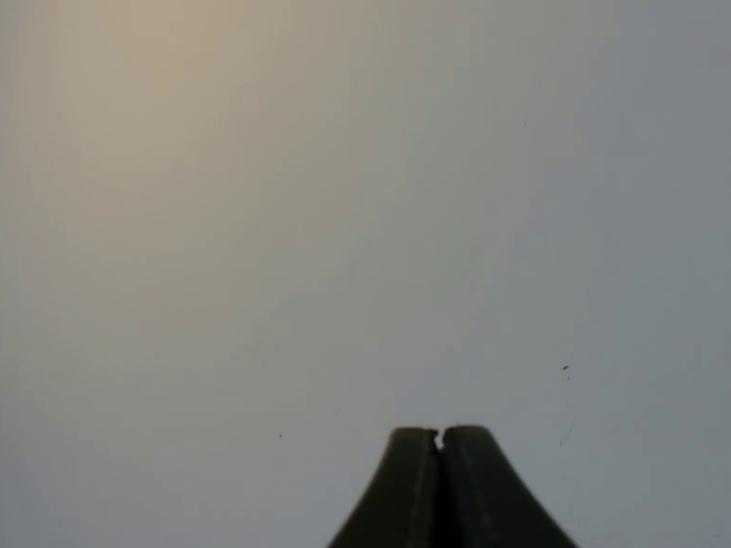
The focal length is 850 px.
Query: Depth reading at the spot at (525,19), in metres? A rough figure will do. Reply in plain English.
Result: It's roughly 0.28 metres from the lens.
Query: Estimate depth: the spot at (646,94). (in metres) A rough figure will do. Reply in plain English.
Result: About 0.26 metres from the camera.
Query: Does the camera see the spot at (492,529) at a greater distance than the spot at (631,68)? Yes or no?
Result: No
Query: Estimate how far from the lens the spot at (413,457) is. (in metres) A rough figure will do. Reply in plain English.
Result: 0.10 metres or so.
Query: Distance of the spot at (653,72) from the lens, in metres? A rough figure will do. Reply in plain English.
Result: 0.26 metres or so.
